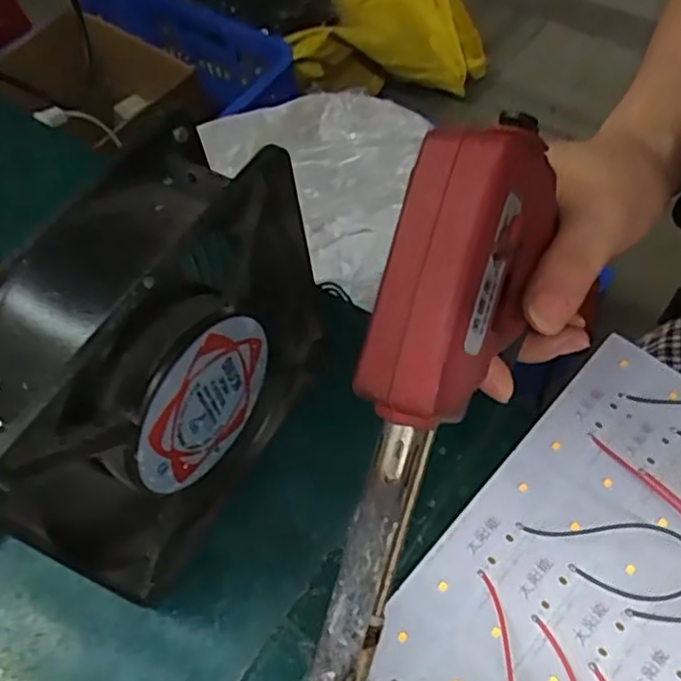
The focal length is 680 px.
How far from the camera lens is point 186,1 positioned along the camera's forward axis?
1162 mm

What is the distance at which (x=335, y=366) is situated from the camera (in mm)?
301

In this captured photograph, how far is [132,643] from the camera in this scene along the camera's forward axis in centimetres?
23.6

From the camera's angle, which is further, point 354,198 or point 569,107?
point 569,107

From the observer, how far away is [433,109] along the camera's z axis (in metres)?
1.432

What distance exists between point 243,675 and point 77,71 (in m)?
1.085

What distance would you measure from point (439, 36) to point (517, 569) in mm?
1438

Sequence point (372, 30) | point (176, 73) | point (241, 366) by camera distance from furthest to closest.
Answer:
1. point (372, 30)
2. point (176, 73)
3. point (241, 366)

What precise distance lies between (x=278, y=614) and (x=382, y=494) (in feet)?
0.254

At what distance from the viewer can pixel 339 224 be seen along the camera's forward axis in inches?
28.96

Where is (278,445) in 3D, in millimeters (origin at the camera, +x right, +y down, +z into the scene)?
(-24, 41, 270)

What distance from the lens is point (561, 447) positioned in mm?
261

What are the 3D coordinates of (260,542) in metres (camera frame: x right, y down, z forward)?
(-0.029, 0.075, 0.252)

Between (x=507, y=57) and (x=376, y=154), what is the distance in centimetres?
103.5

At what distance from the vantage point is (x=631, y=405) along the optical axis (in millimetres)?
267

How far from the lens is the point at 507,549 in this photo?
0.242 m

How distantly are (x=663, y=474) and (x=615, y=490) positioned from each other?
0.020 m

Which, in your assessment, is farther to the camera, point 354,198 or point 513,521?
point 354,198

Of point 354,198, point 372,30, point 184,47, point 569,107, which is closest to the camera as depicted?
point 354,198

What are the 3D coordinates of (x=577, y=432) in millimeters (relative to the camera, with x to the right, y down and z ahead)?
(93, 36, 263)

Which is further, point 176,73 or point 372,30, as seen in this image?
point 372,30

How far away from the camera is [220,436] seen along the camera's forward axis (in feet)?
0.764

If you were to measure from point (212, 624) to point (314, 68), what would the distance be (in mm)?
1214
